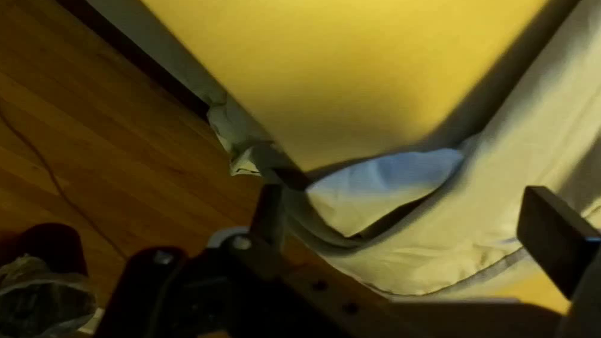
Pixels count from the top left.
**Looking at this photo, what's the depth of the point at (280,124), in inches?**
about 7 in

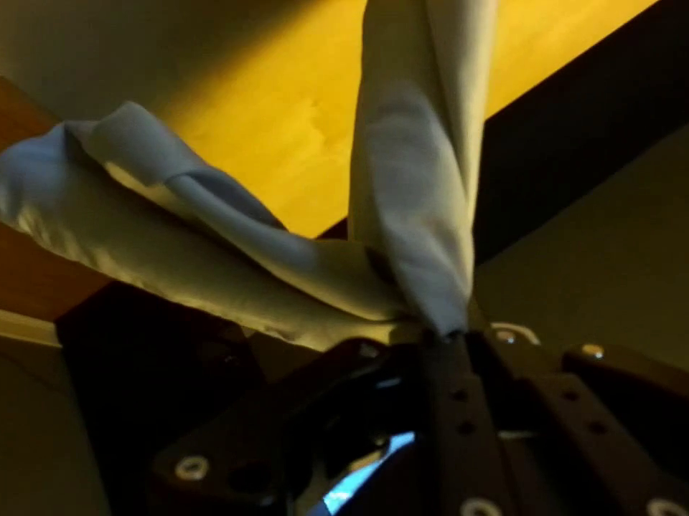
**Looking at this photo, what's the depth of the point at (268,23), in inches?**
about 12 in

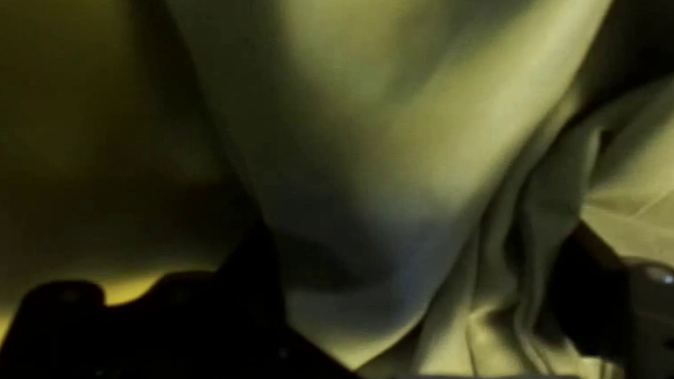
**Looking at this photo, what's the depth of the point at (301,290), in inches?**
about 6 in

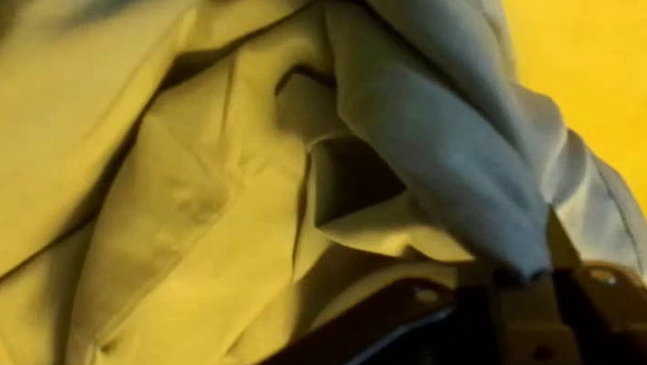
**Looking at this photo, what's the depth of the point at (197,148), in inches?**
about 9 in

